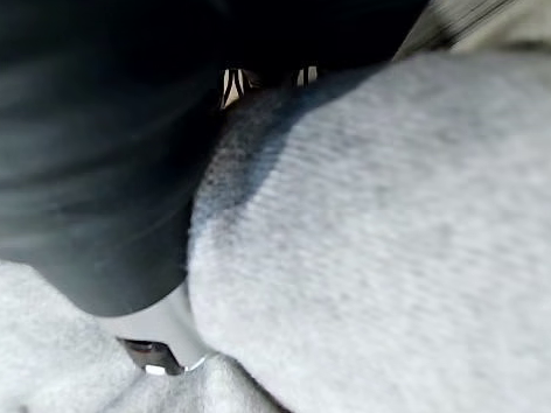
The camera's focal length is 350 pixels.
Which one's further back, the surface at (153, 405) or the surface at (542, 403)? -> The surface at (153, 405), I'd say.
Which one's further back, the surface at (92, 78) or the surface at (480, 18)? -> The surface at (480, 18), I'd say.
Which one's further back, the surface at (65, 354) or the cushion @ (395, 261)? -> The surface at (65, 354), I'd say.
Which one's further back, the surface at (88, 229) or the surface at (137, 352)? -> The surface at (137, 352), I'd say.
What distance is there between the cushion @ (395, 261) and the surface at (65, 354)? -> My estimate is 8.4 centimeters.
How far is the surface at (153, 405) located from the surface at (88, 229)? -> Roughly 5.4 centimeters.
